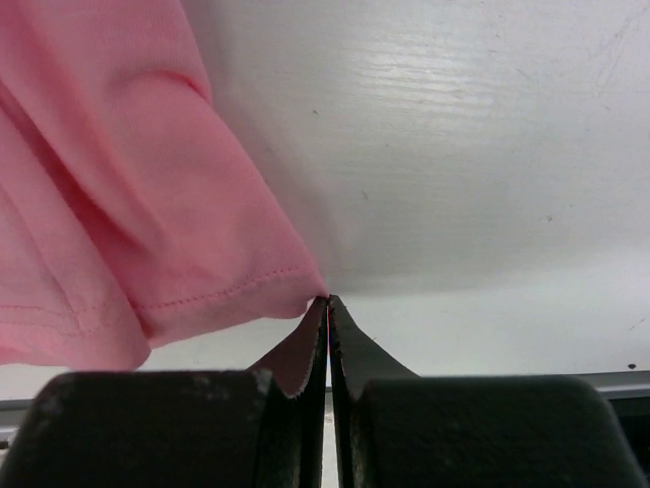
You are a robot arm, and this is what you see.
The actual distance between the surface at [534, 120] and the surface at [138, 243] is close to 13 cm.
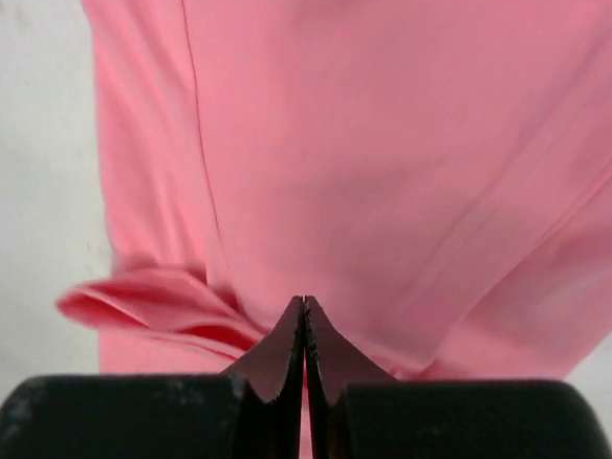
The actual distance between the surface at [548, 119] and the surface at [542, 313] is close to 7 cm.
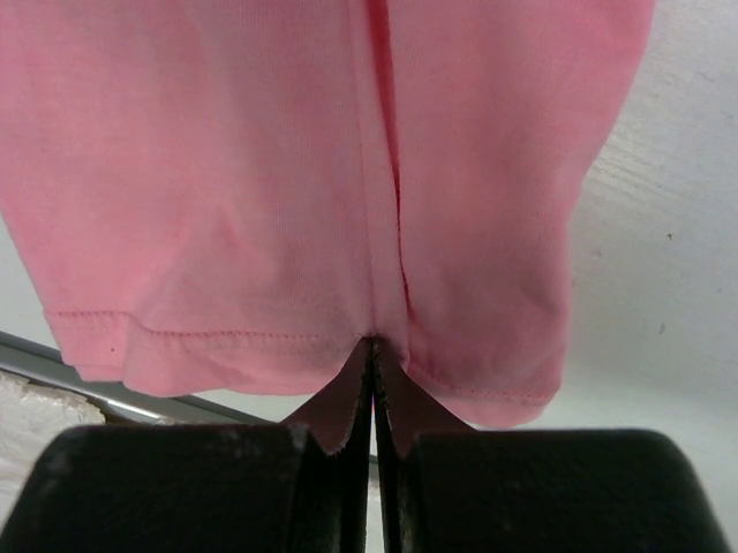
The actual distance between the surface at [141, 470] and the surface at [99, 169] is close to 12 cm.
